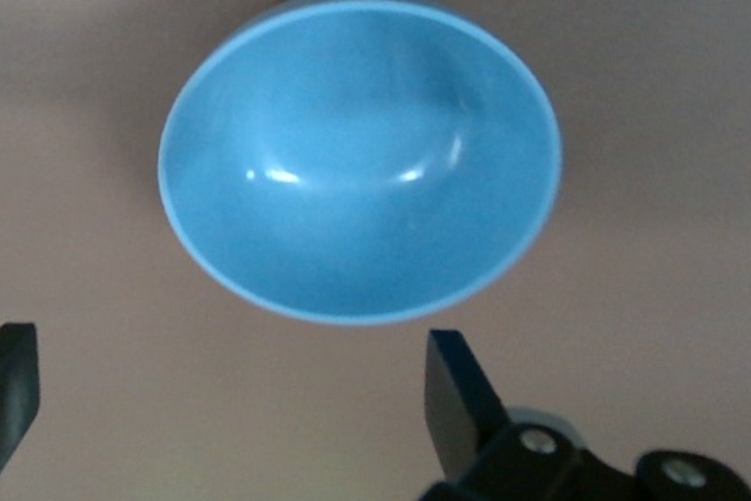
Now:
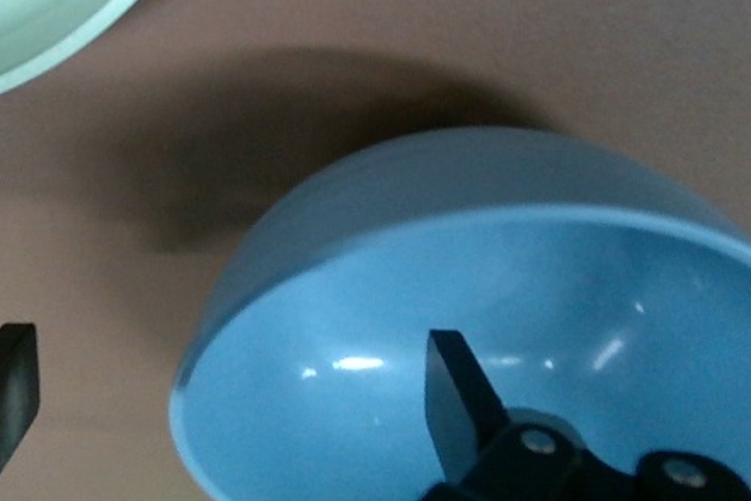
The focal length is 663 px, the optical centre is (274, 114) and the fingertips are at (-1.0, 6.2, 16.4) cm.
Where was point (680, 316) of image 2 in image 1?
[492, 125]
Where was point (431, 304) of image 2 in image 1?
[334, 120]
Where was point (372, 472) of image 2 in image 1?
[303, 247]
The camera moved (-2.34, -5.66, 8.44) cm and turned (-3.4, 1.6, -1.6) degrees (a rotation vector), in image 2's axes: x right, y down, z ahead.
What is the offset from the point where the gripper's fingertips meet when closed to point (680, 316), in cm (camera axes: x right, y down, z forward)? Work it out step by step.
Match in image 1: (492, 125)
Lens distortion: small
Without the rotation = (492, 125) rotated by (3.4, -1.6, 1.6) degrees = (472, 91)
Parallax in y = 91 - 316 = -225 px
Pixels from centre = 91 - 114 = -23 px
Depth = (focal length * move down - pixels from centre * move ahead) / parallax = (663 * (-5.66) - (-23) * 8.44) / (-225) = (-3752.58 - (-194.12)) / (-225) = -3558.46 / (-225) = 15.8 cm
Right of the camera ≈ 9.8 cm
Down from the camera ≈ 4.9 cm
Offset = (right, down, depth) - fingertips = (9.8, 4.9, 15.8) - (-1.0, 6.2, 16.4) = (10.8, -1.3, -0.6) cm
Would the fingertips close on that exact spot? no
